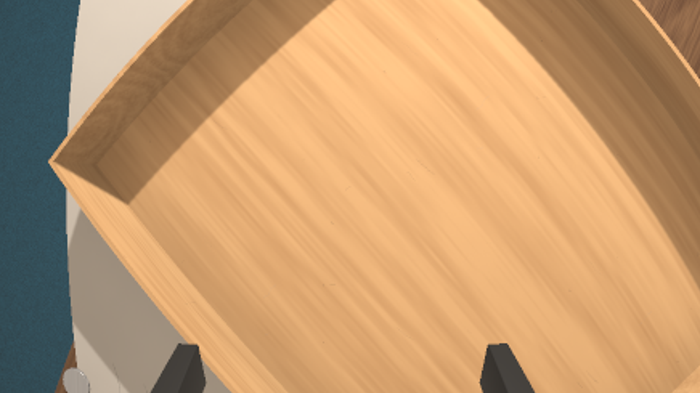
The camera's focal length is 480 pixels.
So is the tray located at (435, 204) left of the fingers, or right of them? right
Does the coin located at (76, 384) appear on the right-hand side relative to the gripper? nope
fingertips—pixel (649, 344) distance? ~18.7cm
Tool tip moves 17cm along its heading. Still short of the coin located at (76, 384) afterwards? nope
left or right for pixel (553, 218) right
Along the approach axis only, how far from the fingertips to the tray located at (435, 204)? ~10.8cm
